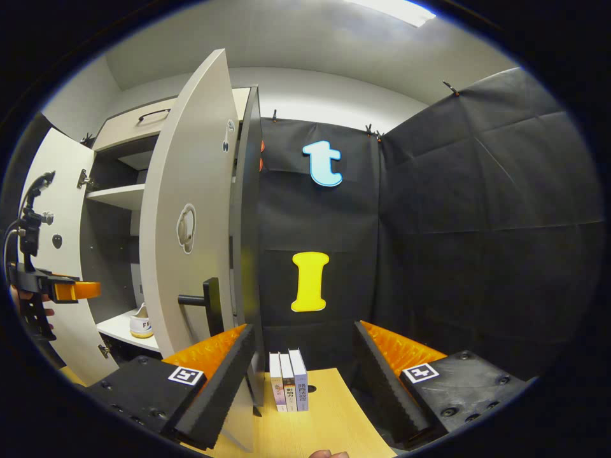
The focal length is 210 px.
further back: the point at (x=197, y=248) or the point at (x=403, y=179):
The point at (x=403, y=179)
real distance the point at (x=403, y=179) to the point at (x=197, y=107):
95.4 centimeters
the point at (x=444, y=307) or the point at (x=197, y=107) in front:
The point at (x=197, y=107)
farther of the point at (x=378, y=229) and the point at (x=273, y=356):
The point at (x=378, y=229)
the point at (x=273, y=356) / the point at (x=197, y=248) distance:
53.4 centimeters
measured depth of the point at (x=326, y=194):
100.8 centimeters
